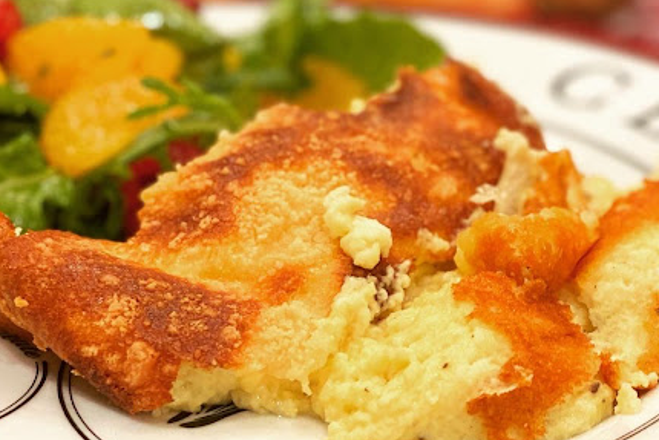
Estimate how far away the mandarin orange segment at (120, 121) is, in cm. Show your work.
Opposite edges: (47, 161), (156, 89)
Real size ≈ 2.5 cm
Apparent size = √((156 - 47)² + (161 - 89)²) = 131 px
Focal length ≈ 1960 px
Depth = focal length · real size / apparent size = 1960 · 2.5 / 131 = 37.4 cm
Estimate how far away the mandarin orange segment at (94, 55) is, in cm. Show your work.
Opposite edges: (10, 74), (174, 44)
Real size ≈ 3.4 cm
Apparent size = √((174 - 10)² + (74 - 44)²) = 167 px
Depth = focal length · real size / apparent size = 1960 · 3.4 / 167 = 39.9 cm
